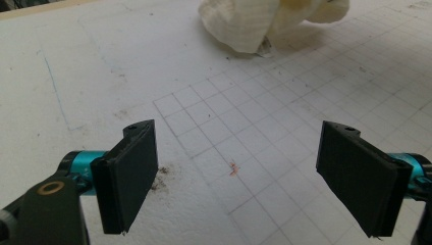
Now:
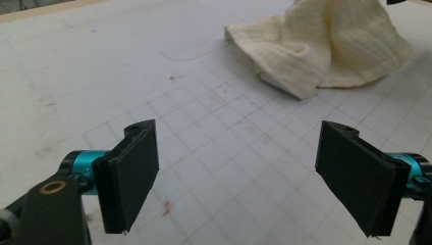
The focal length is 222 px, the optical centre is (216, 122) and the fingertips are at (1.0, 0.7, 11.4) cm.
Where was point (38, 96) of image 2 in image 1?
[110, 68]
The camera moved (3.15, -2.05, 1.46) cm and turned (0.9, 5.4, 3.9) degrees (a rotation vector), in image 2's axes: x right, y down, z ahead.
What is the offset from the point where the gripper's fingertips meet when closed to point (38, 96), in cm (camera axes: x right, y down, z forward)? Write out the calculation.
In image 1: (110, 68)
Lens distortion: small
Without the rotation = (110, 68) rotated by (-0.9, -5.4, -3.9) degrees = (80, 77)
Shift in x = 80 − 38 = 42 px
Pixels from centre = 80 − 216 = -136 px
Depth = (focal length × move right − pixels from centre × move ahead) ÷ shift = (222 × 3.15 − (-136) × 1.46) ÷ 42 = (699.3 − (-198.56)) ÷ 42 = 897.86 ÷ 42 = 21.4 cm
Right of the camera ≈ -17.4 cm
Down from the camera ≈ -2.5 cm
Offset = (right, down, depth) − fingertips = (-17.4, -2.5, 21.4) − (1.0, 0.7, 11.4) = (-18.4, -3.2, 10.0) cm
Between the fingers? no
